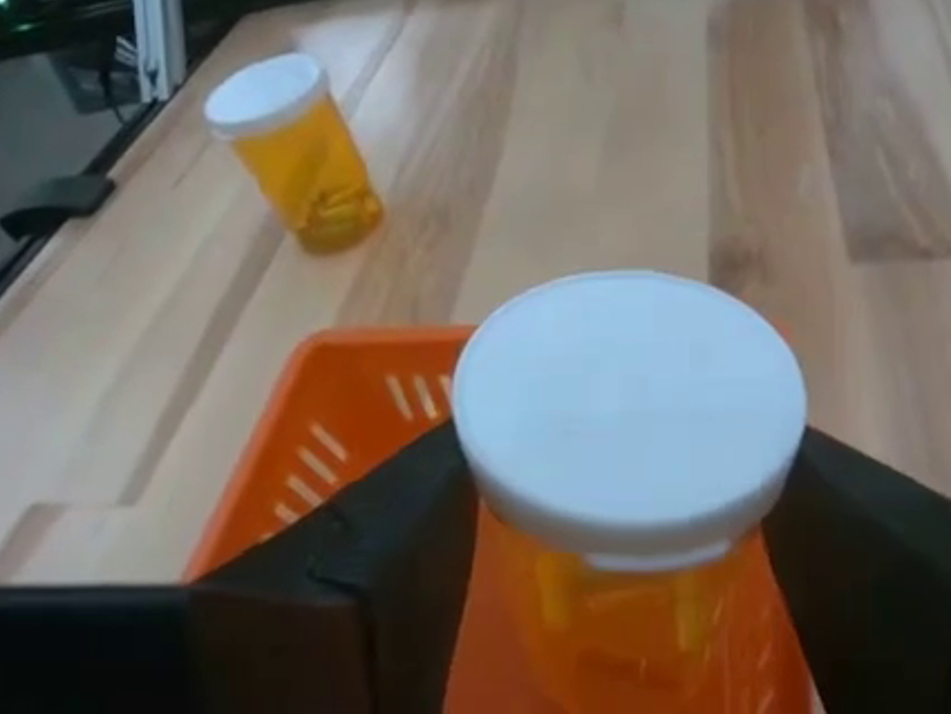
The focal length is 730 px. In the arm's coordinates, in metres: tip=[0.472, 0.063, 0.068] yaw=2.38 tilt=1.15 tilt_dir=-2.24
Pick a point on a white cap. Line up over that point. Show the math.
White cap: pixel (627, 388)
Where the gripper would land: (621, 437)
Gap right in the picture ≈ 0.003 m
Gap up in the picture ≈ -0.006 m, ignoring height (the point only appears above the landing spot because of the viewpoint)
Picture right, in the arm's axes = (cos(yaw), sin(yaw)) = (cos(2.38), sin(2.38)) = (-0.724, 0.690)
Picture up, in the arm's axes = (-sin(yaw), cos(yaw)) = (-0.690, -0.724)
Move = gap right · picture right + gap up · picture up = 0.003 · (-0.724, 0.690) + (-0.006) · (-0.690, -0.724) = (0.002, 0.006) m
New position = tip + move = (0.472, 0.063) + (0.002, 0.006) = (0.474, 0.069) m
Length of the move = √(0.002² + 0.006²) = 0.006 m
Lined up already (within 0.02 m)? 0.006 < 0.02, so yes
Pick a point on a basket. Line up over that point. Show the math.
Basket: pixel (359, 401)
Where the gripper would land: (621, 437)
Gap right in the picture ≈ -0.067 m
Gap up in the picture ≈ 0.047 m
Picture right, in the arm's axes = (cos(yaw), sin(yaw)) = (cos(2.38), sin(2.38)) = (-0.724, 0.690)
Picture up, in the arm's axes = (-sin(yaw), cos(yaw)) = (-0.690, -0.724)
Move = gap right · picture right + gap up · picture up = -0.067 · (-0.724, 0.690) + 0.047 · (-0.690, -0.724) = (0.016, -0.080) m
New position = tip + move = (0.472, 0.063) + (0.016, -0.080) = (0.488, -0.017) m
Length of the move = √(0.016² + (-0.080)²) = 0.082 m
Lined up already (within 0.02 m)? 0.082 ≥ 0.02, so no
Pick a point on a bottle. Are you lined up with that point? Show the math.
Bottle: pixel (269, 108)
Where the gripper would land: (621, 437)
Gap right in the picture ≈ -0.114 m
Gap up in the picture ≈ 0.163 m
Picture right, in the arm's axes = (cos(yaw), sin(yaw)) = (cos(2.38), sin(2.38)) = (-0.724, 0.690)
Picture up, in the arm's axes = (-sin(yaw), cos(yaw)) = (-0.690, -0.724)
Move = gap right · picture right + gap up · picture up = -0.114 · (-0.724, 0.690) + 0.163 · (-0.690, -0.724) = (-0.030, -0.197) m
New position = tip + move = (0.472, 0.063) + (-0.030, -0.197) = (0.442, -0.134) m
Length of the move = √((-0.030)² + (-0.197)²) = 0.199 m
Lined up (within 0.02 m)? 0.199 ≥ 0.02, so no
